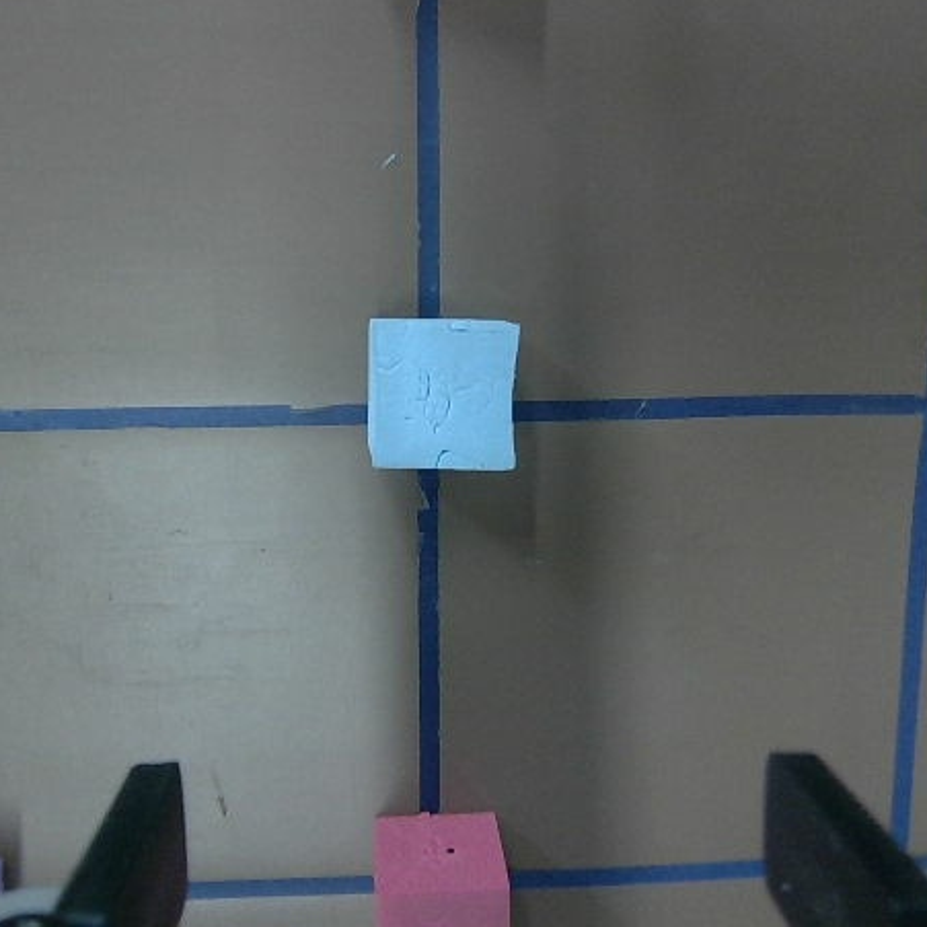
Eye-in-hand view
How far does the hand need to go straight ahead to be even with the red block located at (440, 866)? ~258 millimetres
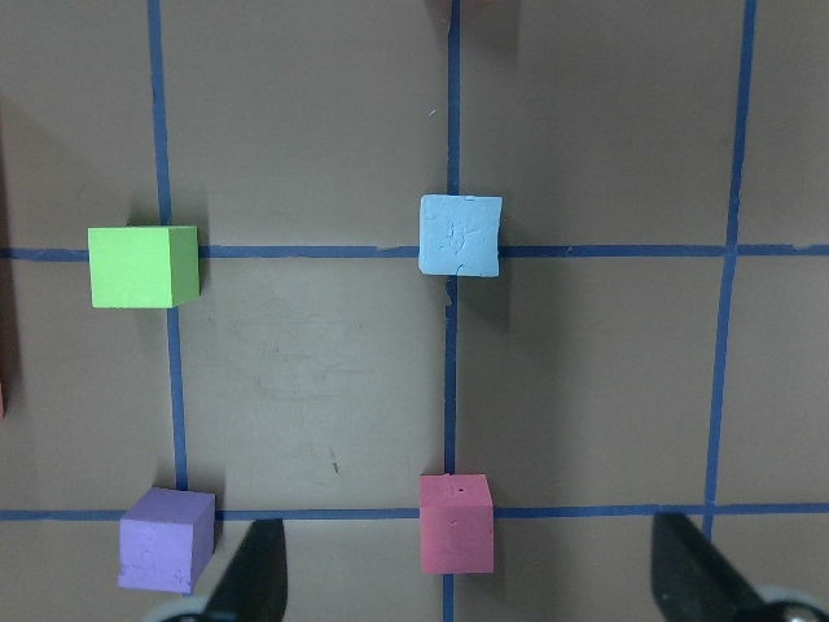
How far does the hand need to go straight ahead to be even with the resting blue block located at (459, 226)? ~302 millimetres
